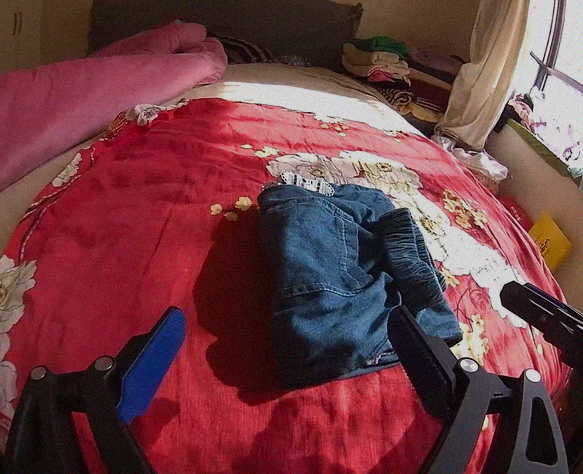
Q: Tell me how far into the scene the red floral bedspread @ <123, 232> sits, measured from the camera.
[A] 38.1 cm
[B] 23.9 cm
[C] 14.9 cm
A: [B] 23.9 cm
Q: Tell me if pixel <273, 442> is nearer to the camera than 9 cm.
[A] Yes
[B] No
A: [B] No
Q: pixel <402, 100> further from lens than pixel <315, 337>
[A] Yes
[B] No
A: [A] Yes
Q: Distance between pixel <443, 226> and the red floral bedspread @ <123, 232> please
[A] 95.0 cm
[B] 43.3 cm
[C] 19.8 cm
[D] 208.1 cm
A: [B] 43.3 cm
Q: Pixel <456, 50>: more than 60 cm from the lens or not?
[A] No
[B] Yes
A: [B] Yes
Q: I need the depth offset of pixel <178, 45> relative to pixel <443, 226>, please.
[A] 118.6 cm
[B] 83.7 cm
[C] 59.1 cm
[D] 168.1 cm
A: [C] 59.1 cm
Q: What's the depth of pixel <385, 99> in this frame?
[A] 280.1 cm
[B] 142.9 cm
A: [B] 142.9 cm
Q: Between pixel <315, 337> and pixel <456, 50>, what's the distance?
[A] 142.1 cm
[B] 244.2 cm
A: [B] 244.2 cm
